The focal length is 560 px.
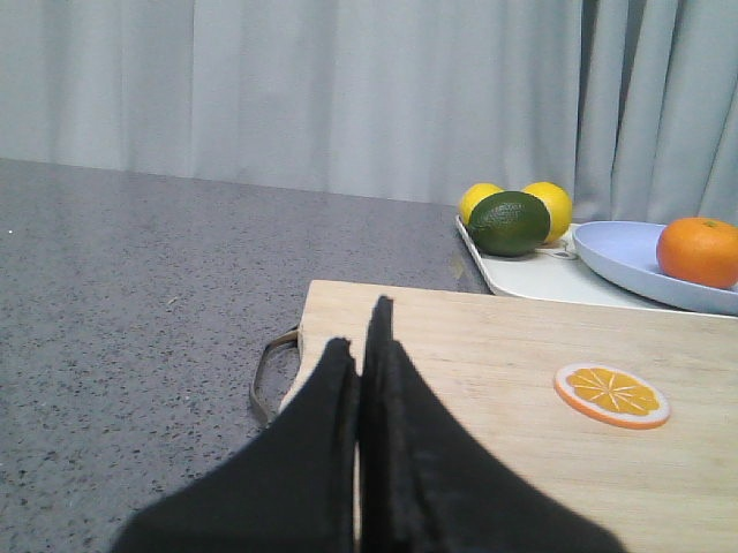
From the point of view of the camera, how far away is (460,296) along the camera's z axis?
1.376 feet

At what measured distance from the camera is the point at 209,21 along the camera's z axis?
0.681m

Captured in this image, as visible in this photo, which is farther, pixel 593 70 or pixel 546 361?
pixel 593 70

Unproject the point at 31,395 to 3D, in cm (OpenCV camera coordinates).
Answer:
(-16.4, 7.0, 27.7)

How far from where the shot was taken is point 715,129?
755 mm

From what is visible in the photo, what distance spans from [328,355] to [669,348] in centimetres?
33.7

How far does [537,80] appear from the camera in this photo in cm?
72.7

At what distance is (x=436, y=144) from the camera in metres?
0.755

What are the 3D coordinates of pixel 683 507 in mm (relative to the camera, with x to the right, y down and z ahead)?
(126, 104, 230)

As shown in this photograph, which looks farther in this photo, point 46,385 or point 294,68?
point 294,68

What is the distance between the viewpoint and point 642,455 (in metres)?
0.259

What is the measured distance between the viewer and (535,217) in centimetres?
54.7

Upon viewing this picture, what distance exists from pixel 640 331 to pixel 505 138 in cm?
41.5

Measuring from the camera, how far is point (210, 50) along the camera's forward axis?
0.693 meters

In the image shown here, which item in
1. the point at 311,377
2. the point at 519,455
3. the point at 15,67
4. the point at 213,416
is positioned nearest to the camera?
the point at 311,377

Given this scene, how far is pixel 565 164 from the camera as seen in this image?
0.762 metres

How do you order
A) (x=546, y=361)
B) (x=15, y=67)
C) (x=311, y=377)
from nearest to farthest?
1. (x=311, y=377)
2. (x=546, y=361)
3. (x=15, y=67)

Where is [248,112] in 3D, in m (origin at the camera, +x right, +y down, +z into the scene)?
(-0.155, -0.177, 0.724)

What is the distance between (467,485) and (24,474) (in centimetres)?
22.9

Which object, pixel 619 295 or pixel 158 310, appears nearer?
pixel 158 310

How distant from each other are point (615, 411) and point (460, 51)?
54.0cm

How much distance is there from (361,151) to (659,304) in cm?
41.2

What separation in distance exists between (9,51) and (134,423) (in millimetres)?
621
